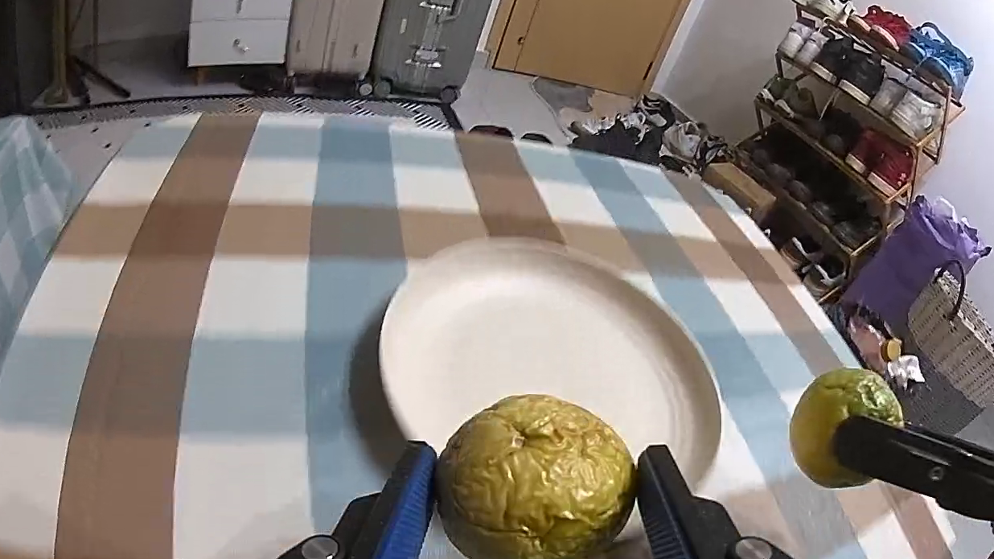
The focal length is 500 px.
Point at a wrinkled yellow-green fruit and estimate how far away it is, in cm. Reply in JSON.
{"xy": [538, 483], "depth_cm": 10.3}
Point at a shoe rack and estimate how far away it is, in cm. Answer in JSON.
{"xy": [926, 150], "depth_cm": 117.8}
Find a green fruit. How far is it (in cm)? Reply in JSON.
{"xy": [837, 396], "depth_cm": 15.8}
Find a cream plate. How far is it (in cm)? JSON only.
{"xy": [489, 320], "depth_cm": 29.7}
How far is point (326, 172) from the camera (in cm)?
36.2
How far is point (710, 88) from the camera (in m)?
2.186
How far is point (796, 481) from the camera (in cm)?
29.3
